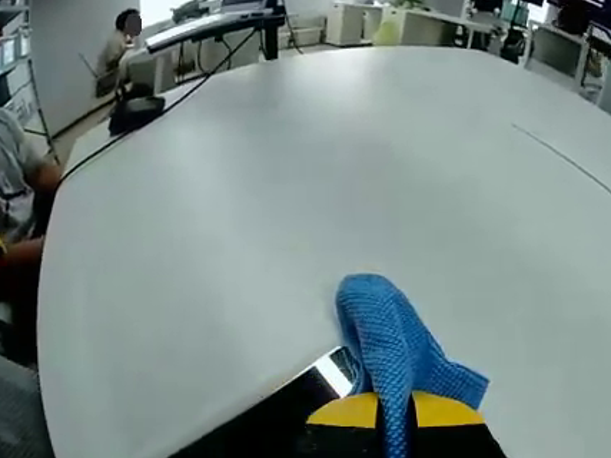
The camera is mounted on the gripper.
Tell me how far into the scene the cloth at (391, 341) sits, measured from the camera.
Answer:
100 mm
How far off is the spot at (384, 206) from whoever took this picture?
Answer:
209 mm
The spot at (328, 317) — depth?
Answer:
152 mm
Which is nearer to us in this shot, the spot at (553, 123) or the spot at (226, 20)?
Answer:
the spot at (553, 123)
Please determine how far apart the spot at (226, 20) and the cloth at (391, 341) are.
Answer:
680 mm
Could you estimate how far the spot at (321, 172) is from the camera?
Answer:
246 mm
